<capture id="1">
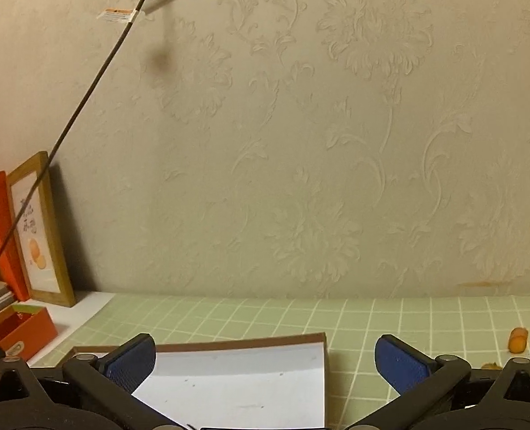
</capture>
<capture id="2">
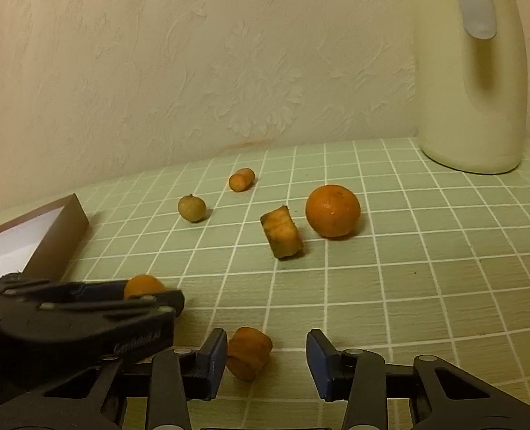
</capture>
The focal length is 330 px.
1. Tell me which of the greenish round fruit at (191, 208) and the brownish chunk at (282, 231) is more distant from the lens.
The greenish round fruit.
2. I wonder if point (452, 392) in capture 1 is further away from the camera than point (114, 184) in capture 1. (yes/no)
No.
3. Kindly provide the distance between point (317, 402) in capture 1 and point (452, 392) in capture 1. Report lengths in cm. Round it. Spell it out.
Twenty-four centimetres.
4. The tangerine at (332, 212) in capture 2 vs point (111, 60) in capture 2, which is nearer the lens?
The tangerine at (332, 212) in capture 2.
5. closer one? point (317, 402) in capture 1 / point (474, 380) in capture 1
Point (474, 380) in capture 1.
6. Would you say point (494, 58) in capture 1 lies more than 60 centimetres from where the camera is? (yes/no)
No.
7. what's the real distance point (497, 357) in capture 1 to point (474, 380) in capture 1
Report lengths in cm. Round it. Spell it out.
Twenty-six centimetres.
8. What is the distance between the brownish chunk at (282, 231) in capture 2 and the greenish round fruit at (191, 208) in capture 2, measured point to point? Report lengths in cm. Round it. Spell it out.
Twelve centimetres.
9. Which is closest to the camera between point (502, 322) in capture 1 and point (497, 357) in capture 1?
Point (497, 357) in capture 1.
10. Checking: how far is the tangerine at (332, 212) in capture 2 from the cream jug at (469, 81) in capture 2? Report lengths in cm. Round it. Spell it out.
Nineteen centimetres.
